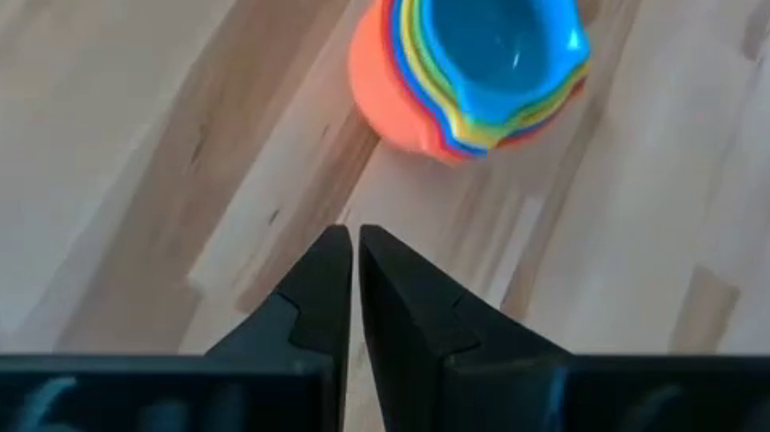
Q1. Tell me the along-axis distance from the gripper's tips to the light blue cup innermost.
A1. Approx. 99 mm

Q2. How far is the light blue cup innermost laterally from where the fingertips are?
A2. 61 mm right

Q3. From the hand camera, give the light blue cup innermost's vertical offset from the gripper centerline.
A3. 33 mm up

